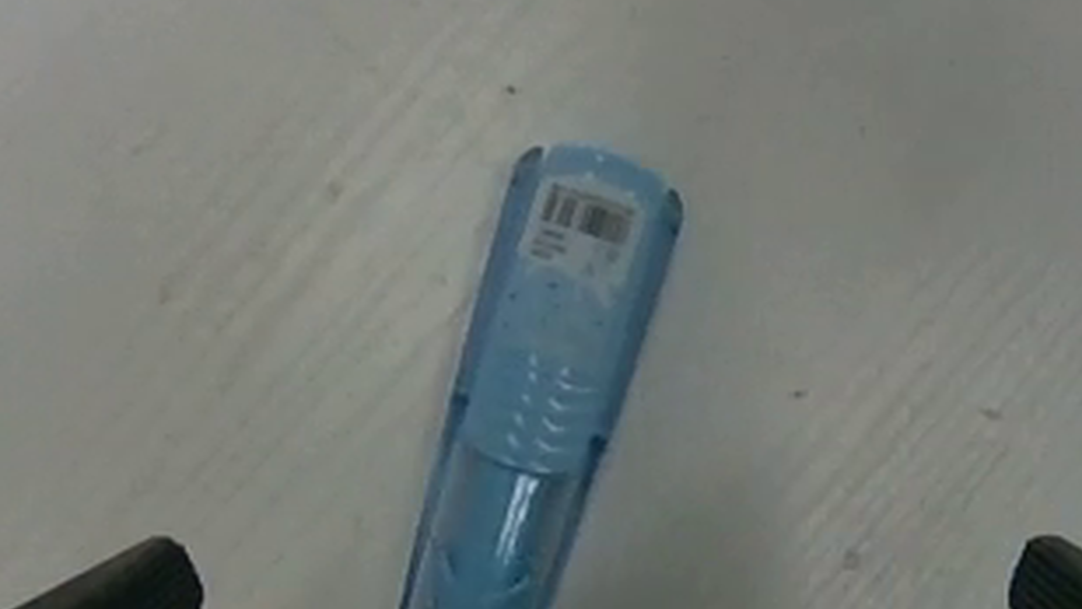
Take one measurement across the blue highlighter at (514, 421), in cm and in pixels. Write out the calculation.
Real size ≈ 2.4 cm
Edges: (451, 402), (604, 450)
Size in pixels = √((604 − 451)² + (450 − 402)²) = 160 px
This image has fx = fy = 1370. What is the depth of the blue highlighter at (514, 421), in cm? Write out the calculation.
Distance = focal length × real size / size in pixels = 1370 × 2.4 / 160 = 20.6 cm
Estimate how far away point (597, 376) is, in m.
0.204
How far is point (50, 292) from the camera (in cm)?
20.9
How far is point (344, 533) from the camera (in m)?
0.212
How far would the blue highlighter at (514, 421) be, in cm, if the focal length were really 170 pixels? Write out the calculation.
Distance = focal length × real size / size in pixels = 170 × 2.4 / 160 = 2.5 cm
